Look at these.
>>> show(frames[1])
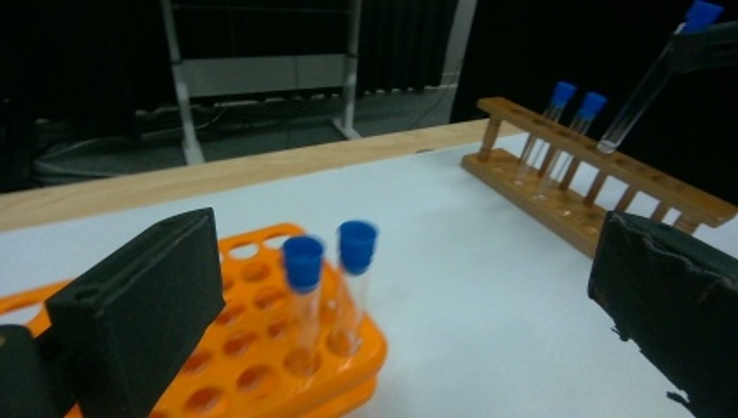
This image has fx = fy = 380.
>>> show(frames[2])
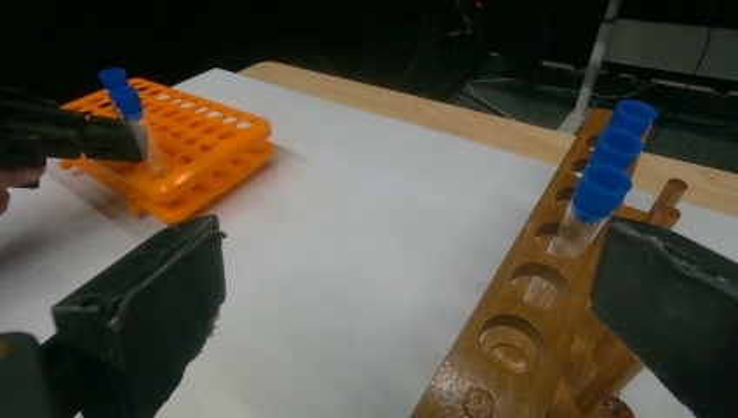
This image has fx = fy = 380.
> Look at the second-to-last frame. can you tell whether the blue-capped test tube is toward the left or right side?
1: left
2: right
2
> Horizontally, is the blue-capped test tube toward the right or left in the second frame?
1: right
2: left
2
